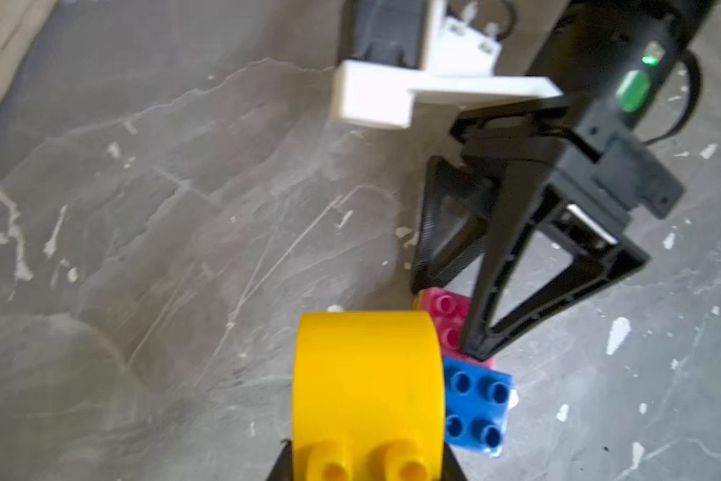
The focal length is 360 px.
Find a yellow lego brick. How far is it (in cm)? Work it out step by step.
Location: (368, 392)
Opposite edges: (294, 441), (443, 439)
Size in the image = sqrt((443 - 294)^2 + (441 - 439)^2) = 149 px
Real size ≈ 3.1 cm
Distance from the camera = focal length * real size / size in the image = 360 * 3.1 / 149 = 7.5 cm
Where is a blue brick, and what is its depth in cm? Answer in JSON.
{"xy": [479, 389], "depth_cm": 15.2}
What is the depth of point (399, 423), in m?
0.074
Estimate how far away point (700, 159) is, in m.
0.271
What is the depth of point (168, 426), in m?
0.205
